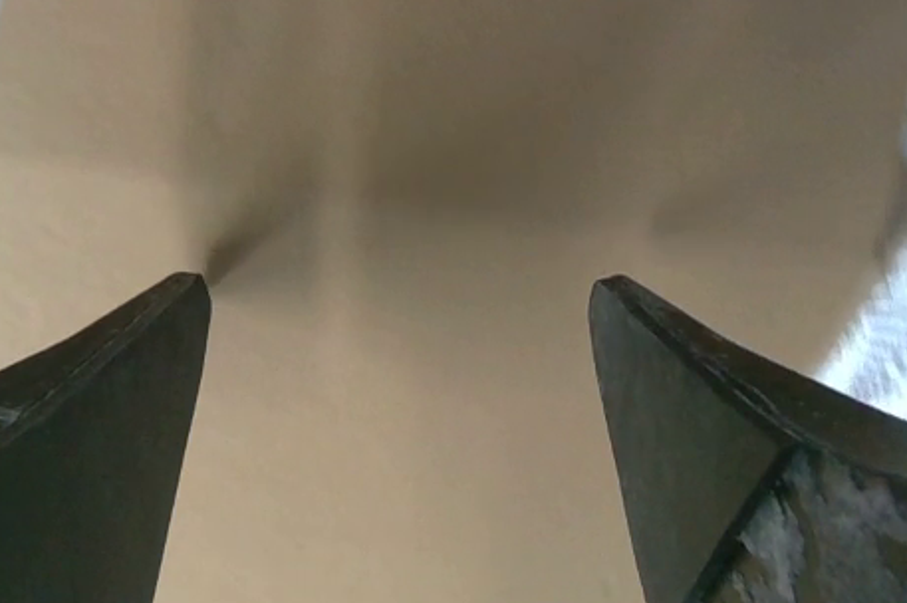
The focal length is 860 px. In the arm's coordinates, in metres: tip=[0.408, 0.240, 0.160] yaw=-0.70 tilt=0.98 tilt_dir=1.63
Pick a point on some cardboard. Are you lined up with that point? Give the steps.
Cardboard: pixel (409, 94)
Where the gripper would land if it went straight down: (528, 243)
Offset right in the image ≈ -0.014 m
Offset up in the image ≈ 0.031 m
Image right, in the arm's axes = (cos(yaw), sin(yaw)) = (cos(-0.70), sin(-0.70)) = (0.765, -0.644)
Image up, in the arm's axes = (-sin(yaw), cos(yaw)) = (0.644, 0.765)
Move = offset right × image right + offset up × image up = -0.014 × (0.765, -0.644) + 0.031 × (0.644, 0.765) = (0.009, 0.033) m
Target = tip + move = (0.408, 0.240) + (0.009, 0.033) = (0.417, 0.273) m
Distance to move = √(0.009² + 0.033²) = 0.034 m
Lined up (within 0.02 m)? 0.034 ≥ 0.02, so no
